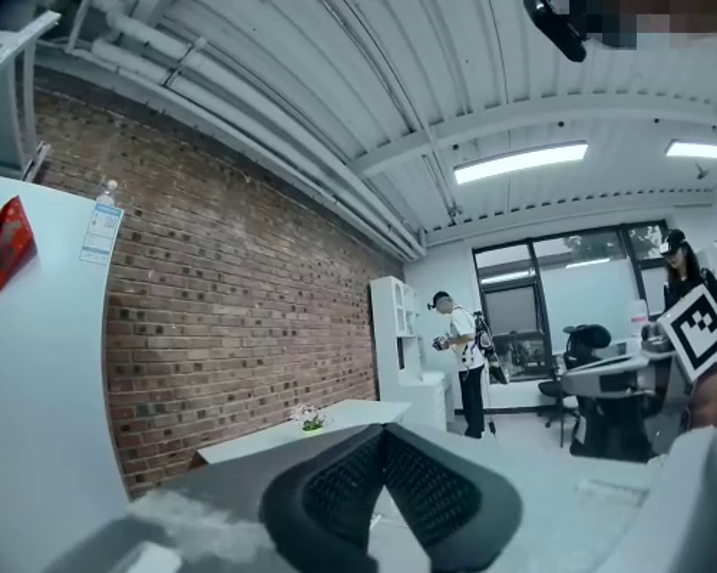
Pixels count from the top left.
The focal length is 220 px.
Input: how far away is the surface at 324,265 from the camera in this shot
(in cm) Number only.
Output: 190.2
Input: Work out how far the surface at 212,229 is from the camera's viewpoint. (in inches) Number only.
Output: 44.1
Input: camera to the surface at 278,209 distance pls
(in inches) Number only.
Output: 62.2
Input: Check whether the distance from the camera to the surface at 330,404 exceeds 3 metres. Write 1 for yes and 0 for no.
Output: 0
